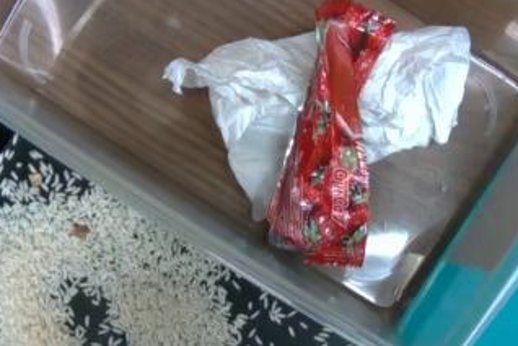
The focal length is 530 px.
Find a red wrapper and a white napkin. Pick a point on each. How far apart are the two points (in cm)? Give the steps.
Red wrapper: at (318, 204), depth ≈ 26.8 cm
White napkin: at (253, 74), depth ≈ 26.0 cm
Gap in the image plane ≈ 7.1 cm
Depth gap = 26.8 - 26.0 = 0.8 cm
Total distance = √(gap in the image plane² + depth gap²) = √(7.1² + 0.8²) = 7.1 cm
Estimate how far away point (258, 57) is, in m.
0.265
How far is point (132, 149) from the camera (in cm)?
31.7
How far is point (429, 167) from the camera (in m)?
0.317
